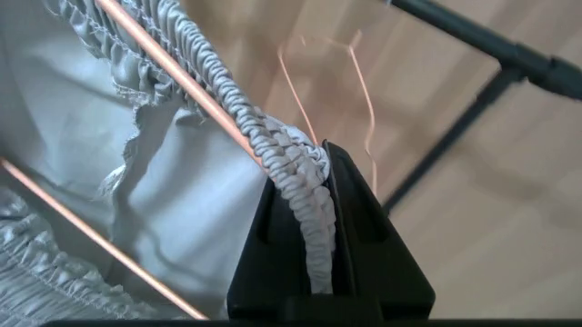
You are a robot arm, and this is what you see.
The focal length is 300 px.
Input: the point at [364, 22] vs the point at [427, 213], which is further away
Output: point at [427, 213]
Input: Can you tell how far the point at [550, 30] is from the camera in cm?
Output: 42.8
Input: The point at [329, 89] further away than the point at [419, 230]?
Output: nope
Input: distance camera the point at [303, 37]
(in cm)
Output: 53.5
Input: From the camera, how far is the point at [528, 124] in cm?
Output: 50.8
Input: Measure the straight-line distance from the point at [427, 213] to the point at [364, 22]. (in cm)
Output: 43.9
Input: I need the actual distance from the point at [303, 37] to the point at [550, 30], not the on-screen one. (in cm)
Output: 37.7
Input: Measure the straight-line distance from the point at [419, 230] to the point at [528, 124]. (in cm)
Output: 31.7
